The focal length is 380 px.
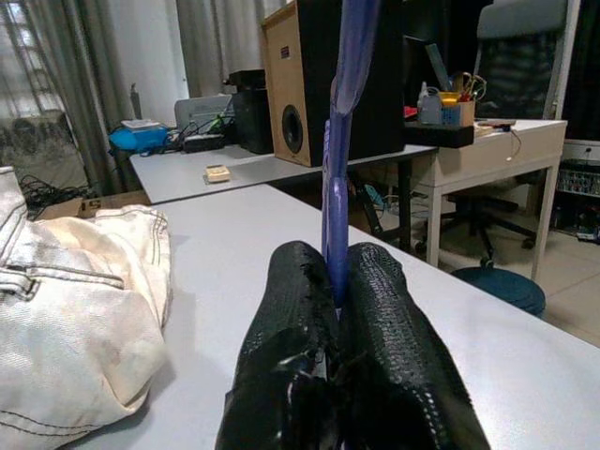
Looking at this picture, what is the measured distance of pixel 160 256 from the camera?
1.463 ft

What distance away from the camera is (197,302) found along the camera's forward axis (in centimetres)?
35.6

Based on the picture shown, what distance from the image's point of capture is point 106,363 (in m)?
0.204

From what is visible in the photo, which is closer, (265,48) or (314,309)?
(314,309)

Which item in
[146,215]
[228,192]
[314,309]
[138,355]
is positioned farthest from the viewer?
[228,192]

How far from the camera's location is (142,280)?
0.301 meters

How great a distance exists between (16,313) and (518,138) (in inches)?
48.30

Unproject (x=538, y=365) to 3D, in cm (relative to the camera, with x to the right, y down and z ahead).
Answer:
(15.6, 9.6, 24.8)

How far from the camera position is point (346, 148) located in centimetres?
7.9

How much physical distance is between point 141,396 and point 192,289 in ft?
0.515

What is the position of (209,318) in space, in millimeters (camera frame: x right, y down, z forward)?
(-81, 86, 330)

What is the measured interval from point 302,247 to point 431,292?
293 mm

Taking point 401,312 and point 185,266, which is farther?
point 185,266

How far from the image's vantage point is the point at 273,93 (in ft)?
3.213

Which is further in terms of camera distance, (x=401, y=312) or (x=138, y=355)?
(x=138, y=355)

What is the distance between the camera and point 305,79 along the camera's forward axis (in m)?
0.817

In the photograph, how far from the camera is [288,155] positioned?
0.976m

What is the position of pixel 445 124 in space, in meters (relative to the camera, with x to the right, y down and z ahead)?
(0.395, -0.263, 1.032)

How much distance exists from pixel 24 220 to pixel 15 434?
0.117 metres

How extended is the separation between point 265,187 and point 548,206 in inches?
41.22

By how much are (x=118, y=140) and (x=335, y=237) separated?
1489mm

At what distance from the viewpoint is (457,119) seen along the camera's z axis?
1042mm

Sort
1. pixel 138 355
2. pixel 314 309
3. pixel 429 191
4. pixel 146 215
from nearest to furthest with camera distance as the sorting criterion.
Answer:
pixel 314 309 < pixel 138 355 < pixel 146 215 < pixel 429 191
